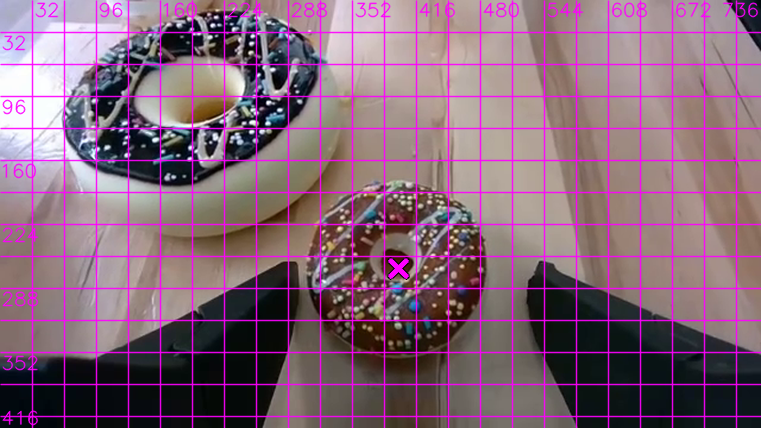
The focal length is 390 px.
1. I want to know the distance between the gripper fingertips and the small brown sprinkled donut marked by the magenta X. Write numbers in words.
eleven millimetres
